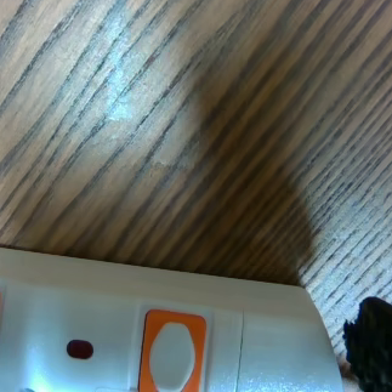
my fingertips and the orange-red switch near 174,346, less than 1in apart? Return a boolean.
True
